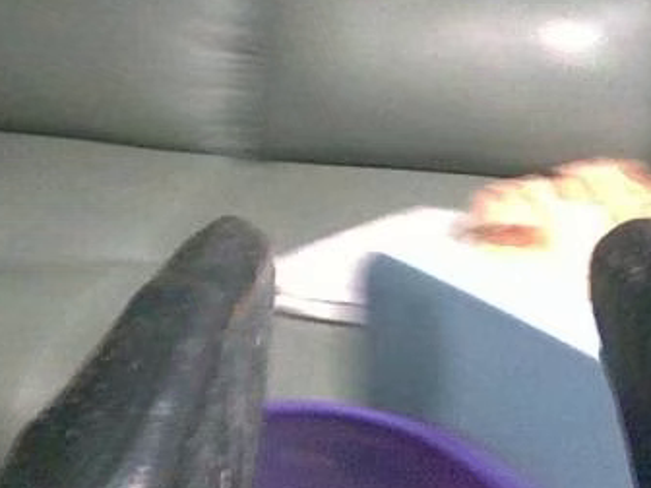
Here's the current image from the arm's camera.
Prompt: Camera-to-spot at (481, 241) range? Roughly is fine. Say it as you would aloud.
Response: seventy-six centimetres

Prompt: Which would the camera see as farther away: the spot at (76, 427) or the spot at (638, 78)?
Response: the spot at (638, 78)

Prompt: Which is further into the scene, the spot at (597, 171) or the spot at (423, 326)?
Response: the spot at (597, 171)

